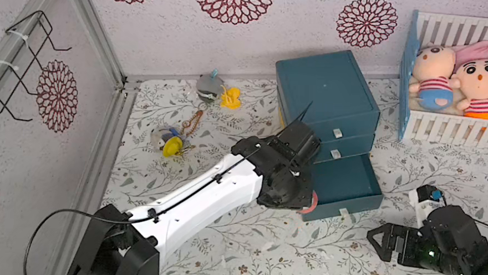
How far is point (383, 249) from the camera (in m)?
0.73
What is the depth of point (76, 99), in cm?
106.6
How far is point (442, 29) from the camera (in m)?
1.13
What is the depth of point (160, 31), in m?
1.16
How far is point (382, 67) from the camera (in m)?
1.28
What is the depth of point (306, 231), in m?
0.94
